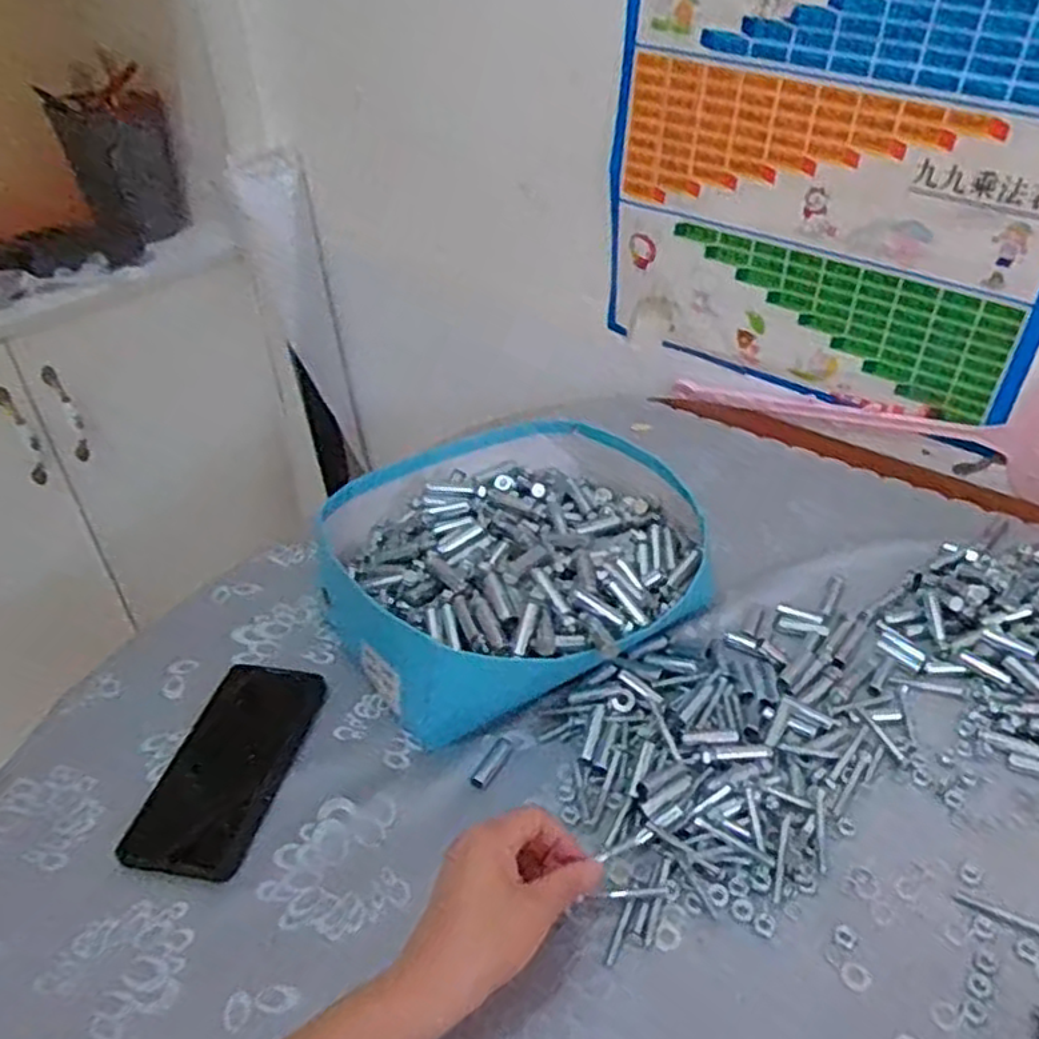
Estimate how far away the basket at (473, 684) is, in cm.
68.5
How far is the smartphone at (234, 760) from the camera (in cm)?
58.4
